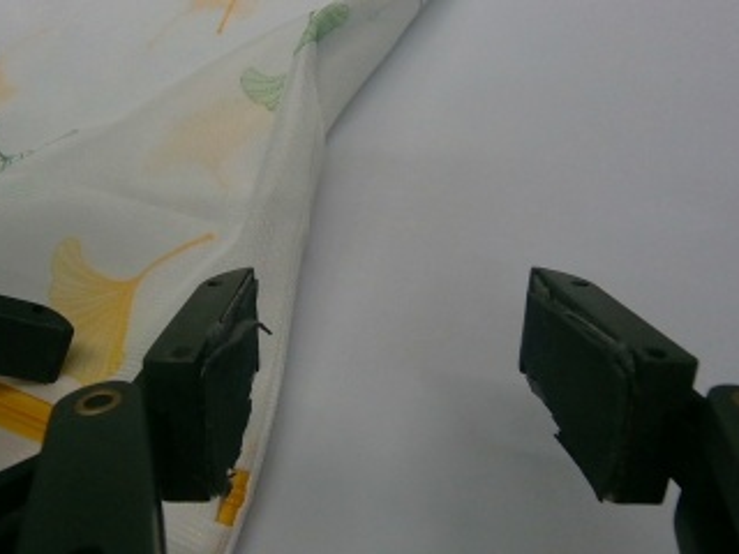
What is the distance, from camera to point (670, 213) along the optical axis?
0.152 m

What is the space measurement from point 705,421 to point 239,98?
0.190 m

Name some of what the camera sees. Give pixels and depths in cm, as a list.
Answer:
- pillowcase (77, 171): 19.2 cm

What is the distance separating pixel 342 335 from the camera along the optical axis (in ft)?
0.483

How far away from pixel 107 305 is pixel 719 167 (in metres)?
0.198

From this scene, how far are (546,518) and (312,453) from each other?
0.059 meters

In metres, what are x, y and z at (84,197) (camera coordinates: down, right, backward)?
(-0.030, -0.108, -0.185)

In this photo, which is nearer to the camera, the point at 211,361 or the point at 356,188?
the point at 211,361

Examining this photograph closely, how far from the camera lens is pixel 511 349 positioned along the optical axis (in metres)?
0.140

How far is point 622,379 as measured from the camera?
0.233 ft

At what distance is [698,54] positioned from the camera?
0.592 ft

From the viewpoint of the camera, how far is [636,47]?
18.6cm

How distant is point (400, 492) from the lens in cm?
12.5

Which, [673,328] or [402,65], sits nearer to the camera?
[673,328]

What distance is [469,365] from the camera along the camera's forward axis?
5.46 inches

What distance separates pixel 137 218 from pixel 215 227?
32 millimetres

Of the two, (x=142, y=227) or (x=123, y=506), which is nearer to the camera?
(x=123, y=506)

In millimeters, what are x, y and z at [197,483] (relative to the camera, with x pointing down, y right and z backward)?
(29, -25, -70)
